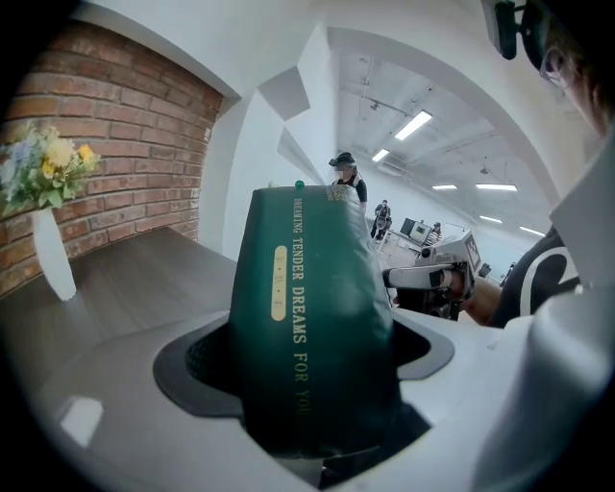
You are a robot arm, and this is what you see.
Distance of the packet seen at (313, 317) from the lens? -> 7.4 centimeters from the camera.
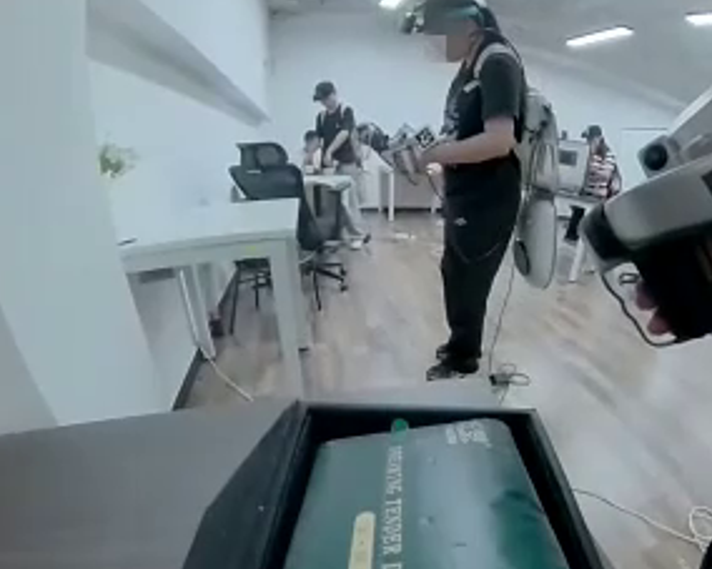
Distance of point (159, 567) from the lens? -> 17.5 centimeters from the camera.
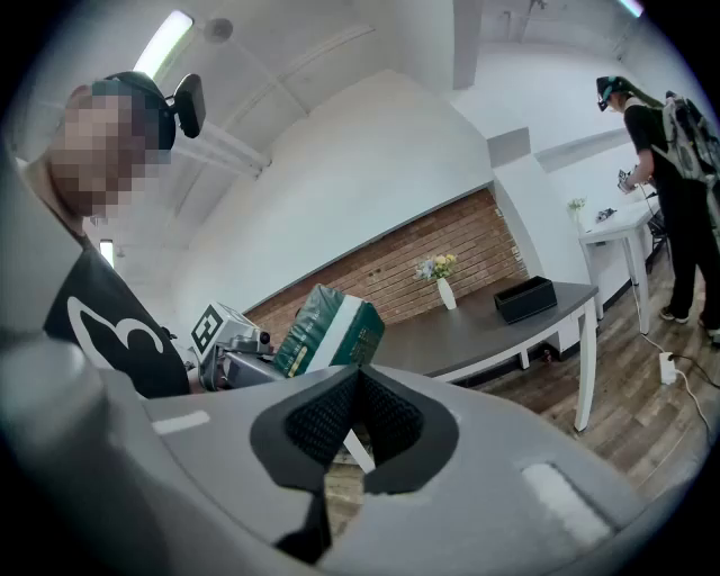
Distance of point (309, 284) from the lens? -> 147.4 centimeters from the camera.
